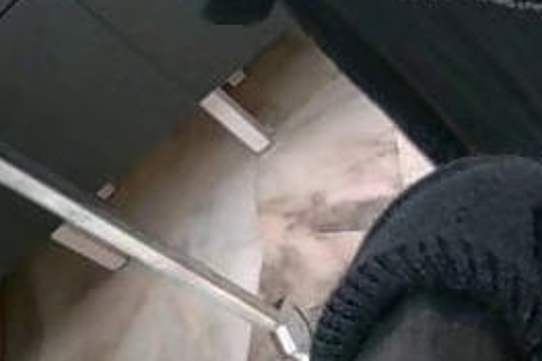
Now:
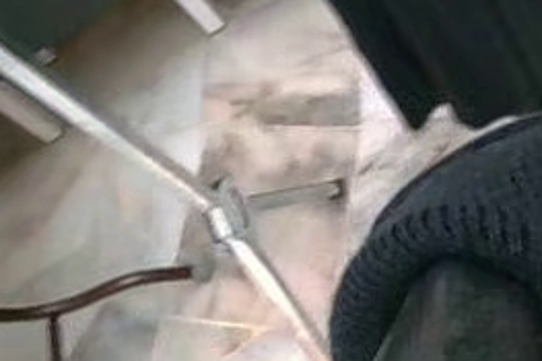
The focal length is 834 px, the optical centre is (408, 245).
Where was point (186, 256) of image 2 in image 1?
out of view
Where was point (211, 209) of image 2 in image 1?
[276, 327]
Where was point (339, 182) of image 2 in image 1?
hidden
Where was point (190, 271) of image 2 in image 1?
out of view
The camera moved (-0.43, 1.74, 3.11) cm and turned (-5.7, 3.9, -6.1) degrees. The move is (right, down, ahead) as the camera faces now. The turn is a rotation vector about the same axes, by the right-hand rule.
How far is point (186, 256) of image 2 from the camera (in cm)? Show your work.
In image 1: out of view, so can't triangulate
Depth: about 131.2 cm
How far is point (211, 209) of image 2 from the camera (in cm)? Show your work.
In image 1: (276, 327)
Lens distortion: small
With the camera's turn undone = (276, 327) rotated by (5.7, -3.9, 6.1) degrees = (214, 227)
Parallax in y = 227 - 209 = 18 px
Pixels from centre = 227 - 245 = -18 px
Depth = (focal length * move down - pixels from centre * move ahead) / parallax = (834 * 1.74 - (-18) * 3.11) / 18 = (1451.16 - (-55.98)) / 18 = 1507.14 / 18 = 83.7 cm
